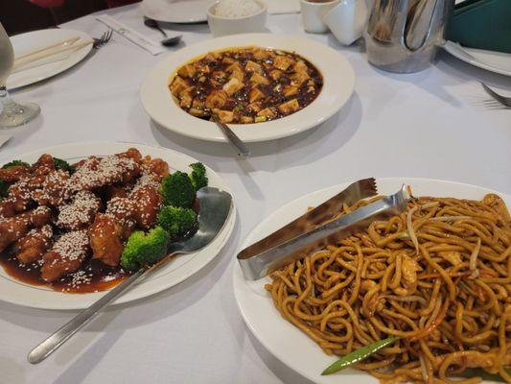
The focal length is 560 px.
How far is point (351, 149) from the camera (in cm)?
64.4
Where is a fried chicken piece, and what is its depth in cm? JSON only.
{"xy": [105, 173], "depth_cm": 55.0}
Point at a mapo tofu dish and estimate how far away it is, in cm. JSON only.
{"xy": [245, 85], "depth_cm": 72.7}
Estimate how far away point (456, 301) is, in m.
0.43
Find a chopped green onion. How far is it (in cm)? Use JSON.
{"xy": [359, 355], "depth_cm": 40.8}
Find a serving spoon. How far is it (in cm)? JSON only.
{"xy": [190, 245], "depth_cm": 50.6}
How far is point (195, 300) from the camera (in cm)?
50.0
